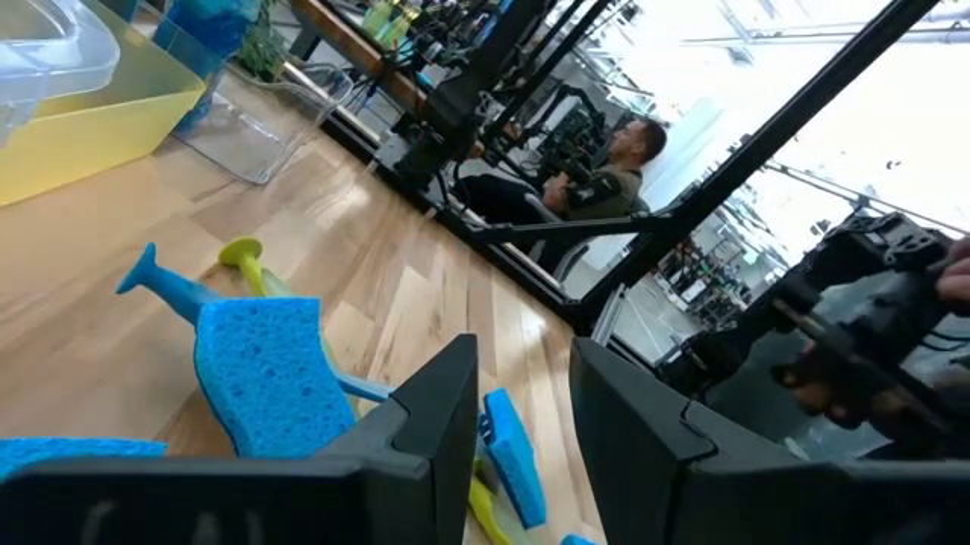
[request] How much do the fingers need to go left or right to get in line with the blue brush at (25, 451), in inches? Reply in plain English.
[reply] With respect to the gripper tips, the lateral displacement of the blue brush at (25, 451) is 7.0 inches to the left.
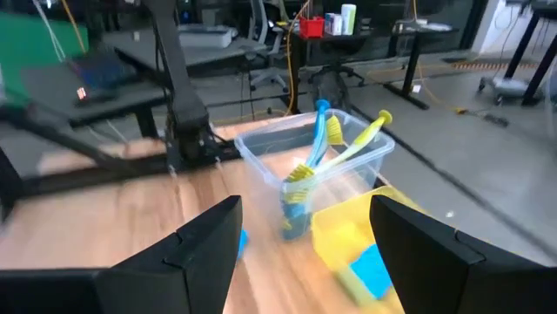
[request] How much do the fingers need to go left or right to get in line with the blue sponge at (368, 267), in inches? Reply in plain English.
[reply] With respect to the gripper tips, the lateral displacement of the blue sponge at (368, 267) is 4.8 inches to the right.
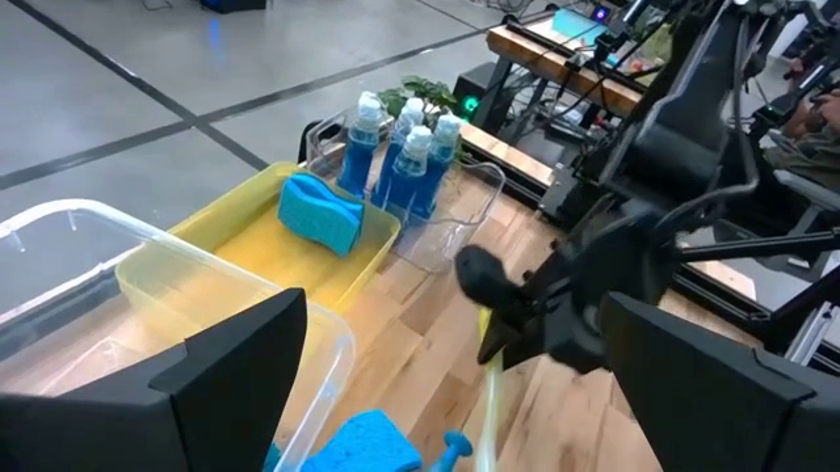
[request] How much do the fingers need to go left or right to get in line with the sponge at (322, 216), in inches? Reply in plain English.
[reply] With respect to the gripper tips, the lateral displacement of the sponge at (322, 216) is 5.4 inches to the left.
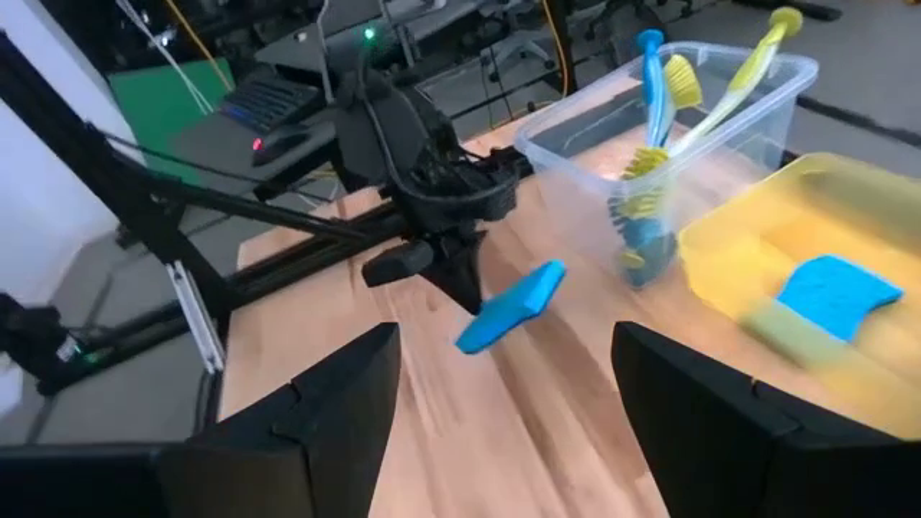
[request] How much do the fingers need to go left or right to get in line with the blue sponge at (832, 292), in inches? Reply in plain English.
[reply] With respect to the gripper tips, the lateral displacement of the blue sponge at (832, 292) is 11.9 inches to the right.
